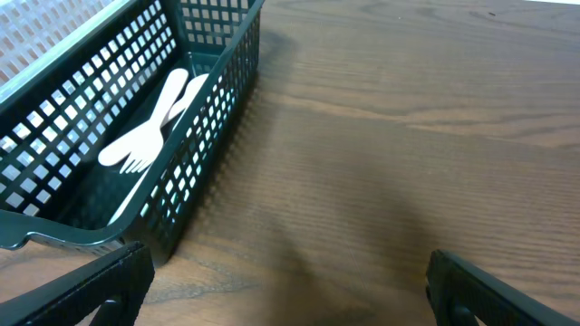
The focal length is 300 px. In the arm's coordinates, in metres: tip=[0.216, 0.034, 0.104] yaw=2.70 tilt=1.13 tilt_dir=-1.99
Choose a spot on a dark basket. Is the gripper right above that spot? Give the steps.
Dark basket: at (82, 96)
Spot straight below the gripper: below the image
Error right in the image ≈ -0.173 m
Error up in the image ≈ 0.160 m
Image right, in the arm's axes = (cos(yaw), sin(yaw)) = (cos(2.70), sin(2.70)) = (-0.904, 0.427)
Image up, in the arm's axes = (-sin(yaw), cos(yaw)) = (-0.427, -0.904)
Move = error right × image right + error up × image up = -0.173 × (-0.904, 0.427) + 0.160 × (-0.427, -0.904) = (0.088, -0.219) m
New position = tip + move = (0.216, 0.034) + (0.088, -0.219) = (0.304, -0.185) m
Length of the move = √(0.088² + (-0.219)²) = 0.236 m
Lined up (within 0.02 m)? 0.236 ≥ 0.02, so no
